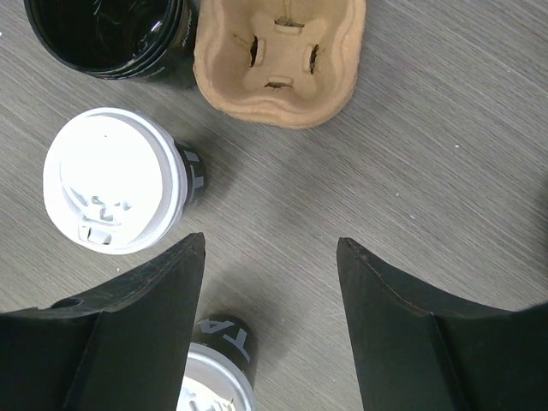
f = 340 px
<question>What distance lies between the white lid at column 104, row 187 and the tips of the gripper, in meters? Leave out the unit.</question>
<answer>0.115</answer>
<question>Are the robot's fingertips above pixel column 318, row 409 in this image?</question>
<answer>yes</answer>
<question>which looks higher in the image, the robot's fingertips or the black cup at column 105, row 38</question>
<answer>the black cup at column 105, row 38</answer>
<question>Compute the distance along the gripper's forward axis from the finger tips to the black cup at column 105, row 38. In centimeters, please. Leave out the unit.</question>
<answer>15.7</answer>
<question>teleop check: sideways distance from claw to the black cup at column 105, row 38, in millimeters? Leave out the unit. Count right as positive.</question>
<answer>-117</answer>
